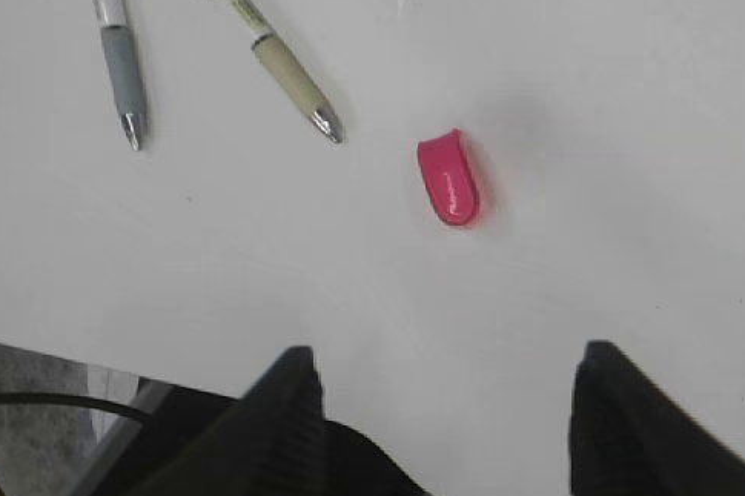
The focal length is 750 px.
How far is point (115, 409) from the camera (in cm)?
39.5
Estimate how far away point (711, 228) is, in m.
0.30
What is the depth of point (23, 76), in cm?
35.2
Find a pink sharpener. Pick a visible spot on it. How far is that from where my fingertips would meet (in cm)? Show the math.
Where the fingertips would meet: at (442, 365), depth ~ 12.1 cm
Pink sharpener: at (450, 178), depth ~ 28.6 cm
Ahead = object depth - fingertip depth = 28.6 - 12.1 = 16.5 cm
Right of the fingertips ~ 0.1 cm
Down from the fingertips ~ -3.6 cm
Total distance = sqrt(ahead**2 + right**2 + down**2) = sqrt(16.5**2 + 0.1**2 + (-3.6)**2) = 16.9 cm
